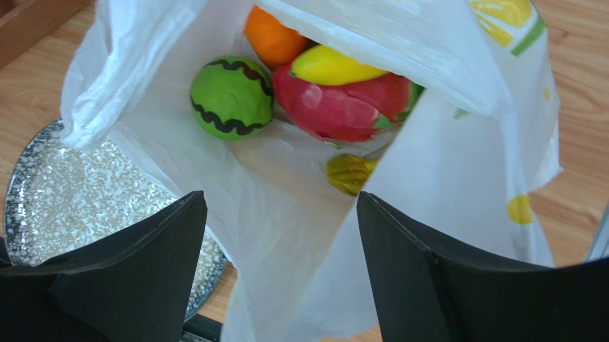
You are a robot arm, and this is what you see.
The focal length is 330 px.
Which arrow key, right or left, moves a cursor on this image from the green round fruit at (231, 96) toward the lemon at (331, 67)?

Right.

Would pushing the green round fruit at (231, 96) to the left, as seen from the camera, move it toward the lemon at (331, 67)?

No.

